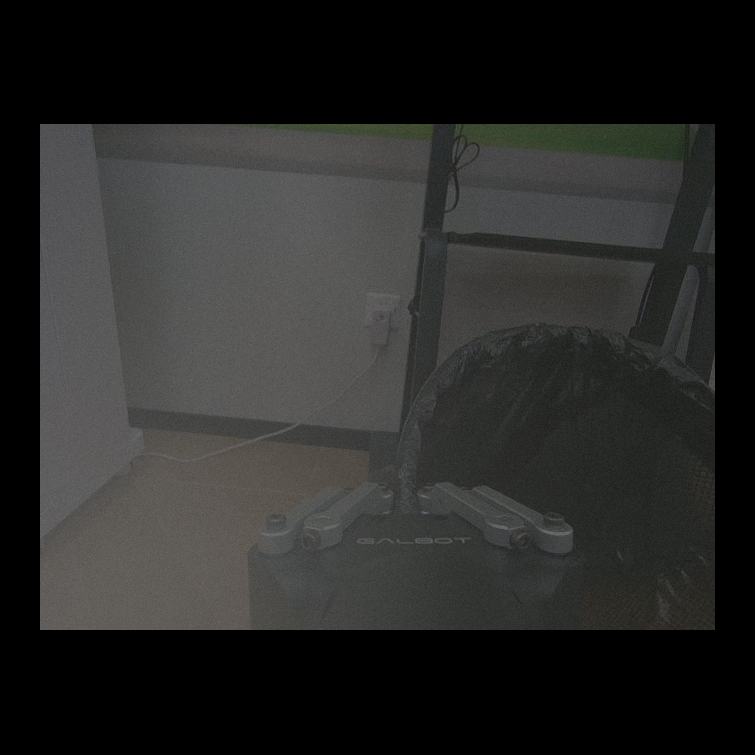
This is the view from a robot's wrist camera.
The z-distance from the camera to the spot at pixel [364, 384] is 112.0 cm.
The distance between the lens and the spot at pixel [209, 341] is 110.3 cm.
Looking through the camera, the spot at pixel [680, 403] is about 24.1 cm away.
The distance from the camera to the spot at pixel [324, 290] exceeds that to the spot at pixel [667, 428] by 79.4 cm.
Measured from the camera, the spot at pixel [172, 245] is 102.3 cm away.
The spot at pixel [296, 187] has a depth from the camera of 96.7 cm.
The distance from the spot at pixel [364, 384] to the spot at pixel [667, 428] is 89.7 cm.
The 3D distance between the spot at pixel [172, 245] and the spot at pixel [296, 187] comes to 34.6 cm.
